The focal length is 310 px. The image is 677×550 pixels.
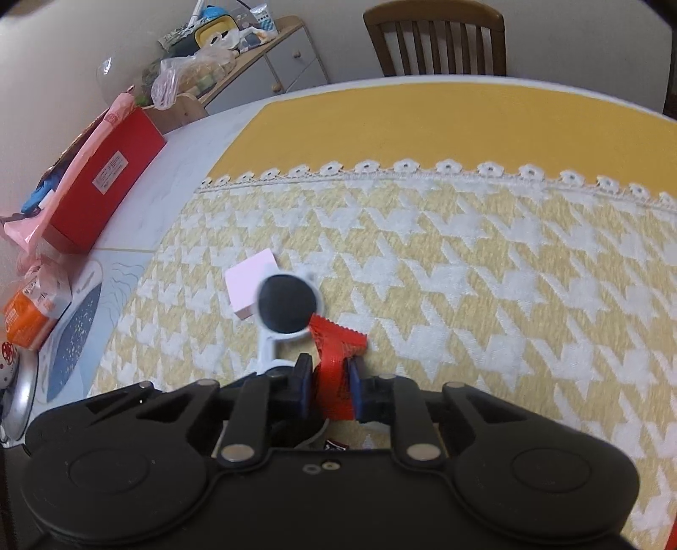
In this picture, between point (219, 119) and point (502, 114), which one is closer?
point (502, 114)

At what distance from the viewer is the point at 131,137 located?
1.470ft

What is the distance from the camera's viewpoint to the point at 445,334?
168mm

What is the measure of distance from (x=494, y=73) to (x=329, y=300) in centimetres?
81.8

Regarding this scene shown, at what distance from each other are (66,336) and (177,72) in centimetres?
50.4

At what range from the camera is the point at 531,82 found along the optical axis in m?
0.258

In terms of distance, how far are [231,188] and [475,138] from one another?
0.252 meters

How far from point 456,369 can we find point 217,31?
0.989 meters

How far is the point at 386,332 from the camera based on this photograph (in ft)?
0.594

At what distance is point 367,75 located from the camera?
2.999ft

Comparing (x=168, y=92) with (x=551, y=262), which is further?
(x=168, y=92)

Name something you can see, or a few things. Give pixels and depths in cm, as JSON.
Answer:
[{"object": "yellow-patterned cloth", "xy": [486, 262], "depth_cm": 18.0}, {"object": "red sachet", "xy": [334, 360], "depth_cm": 12.9}]

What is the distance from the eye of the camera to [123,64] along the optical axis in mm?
522

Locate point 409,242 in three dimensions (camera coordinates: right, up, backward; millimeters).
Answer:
(53, 32, -207)

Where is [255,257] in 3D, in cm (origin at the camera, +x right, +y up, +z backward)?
(-5.7, 2.4, -23.3)

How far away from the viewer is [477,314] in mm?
166

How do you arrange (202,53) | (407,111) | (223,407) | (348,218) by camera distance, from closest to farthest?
(223,407), (348,218), (407,111), (202,53)

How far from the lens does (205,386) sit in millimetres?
86
